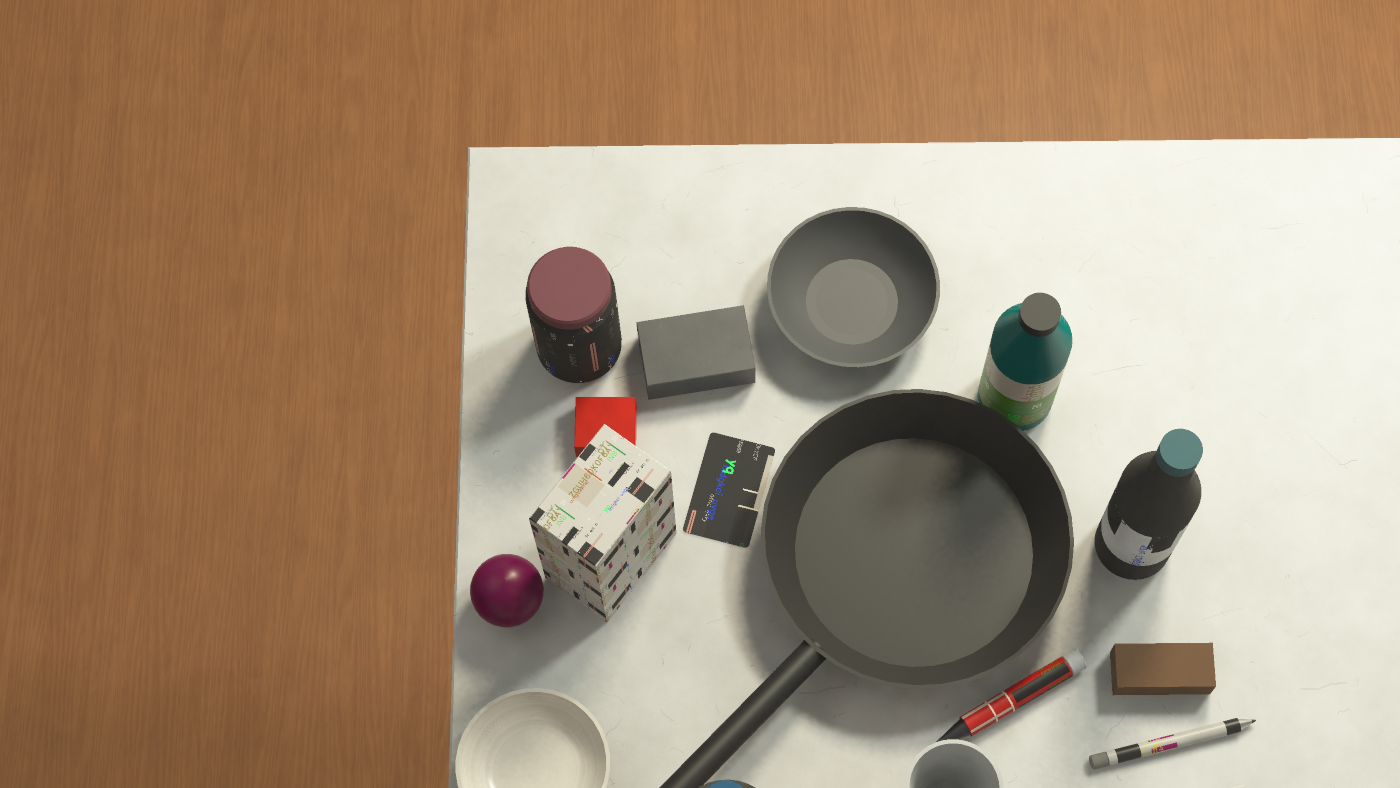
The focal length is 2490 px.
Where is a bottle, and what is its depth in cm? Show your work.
Position in the image: (1026, 360)
Opposite edges: (989, 347), (1063, 371)
Apparent size = √((1063 - 989)² + (371 - 347)²) = 78 px
True size ≈ 5.8 cm
Depth = focal length × true size / apparent size = 2490 × 5.8 / 78 = 185.2 cm
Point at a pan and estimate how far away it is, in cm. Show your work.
Position in the image: (905, 551)
Opposite edges: (789, 451), (879, 682)
Apparent size = √((879 - 789)² + (682 - 451)²) = 248 px
True size ≈ 19.4 cm
Depth = focal length × true size / apparent size = 2490 × 19.4 / 248 = 194.8 cm
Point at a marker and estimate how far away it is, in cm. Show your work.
Position in the image: (1168, 742)
Opposite edges: (1090, 762), (1255, 720)
Apparent size = √((1255 - 1090)² + (762 - 720)²) = 170 px
True size ≈ 13.1 cm
Depth = focal length × true size / apparent size = 2490 × 13.1 / 170 = 191.9 cm
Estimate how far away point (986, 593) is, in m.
1.938
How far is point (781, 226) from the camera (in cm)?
205.1
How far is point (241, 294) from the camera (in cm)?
298.8
